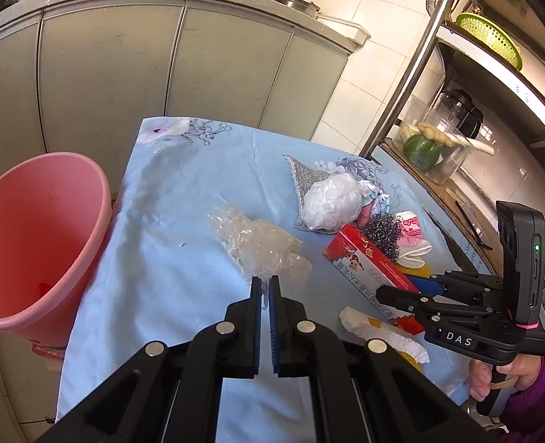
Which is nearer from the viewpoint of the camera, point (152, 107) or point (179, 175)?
point (179, 175)

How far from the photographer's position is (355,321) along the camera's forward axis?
0.171m

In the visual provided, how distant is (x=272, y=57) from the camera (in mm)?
659

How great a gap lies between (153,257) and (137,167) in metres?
0.124

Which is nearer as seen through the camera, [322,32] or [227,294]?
[227,294]

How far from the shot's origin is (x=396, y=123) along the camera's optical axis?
1.669 feet

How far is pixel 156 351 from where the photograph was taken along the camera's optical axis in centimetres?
6.1

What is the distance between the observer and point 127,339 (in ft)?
0.363

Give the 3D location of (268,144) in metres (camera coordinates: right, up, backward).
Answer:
(-0.006, 0.120, -0.344)

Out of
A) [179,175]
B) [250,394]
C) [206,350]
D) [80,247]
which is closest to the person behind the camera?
[206,350]

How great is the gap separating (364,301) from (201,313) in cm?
15.7

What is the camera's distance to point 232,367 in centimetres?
6.4

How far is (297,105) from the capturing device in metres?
0.917

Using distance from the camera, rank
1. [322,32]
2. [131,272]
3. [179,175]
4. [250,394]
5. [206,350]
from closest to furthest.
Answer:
[206,350] < [250,394] < [131,272] < [179,175] < [322,32]

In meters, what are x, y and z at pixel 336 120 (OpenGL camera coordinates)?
(0.319, 0.496, -1.021)

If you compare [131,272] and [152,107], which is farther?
[152,107]

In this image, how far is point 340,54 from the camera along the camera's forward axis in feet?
2.609

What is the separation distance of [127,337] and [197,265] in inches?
3.24

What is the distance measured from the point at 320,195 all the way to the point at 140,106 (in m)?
0.613

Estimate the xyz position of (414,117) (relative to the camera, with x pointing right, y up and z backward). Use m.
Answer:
(0.355, 0.261, -0.448)

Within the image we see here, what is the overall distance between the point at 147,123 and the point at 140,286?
25.8cm

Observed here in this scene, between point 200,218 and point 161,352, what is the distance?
160mm

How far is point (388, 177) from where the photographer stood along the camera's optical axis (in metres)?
0.433
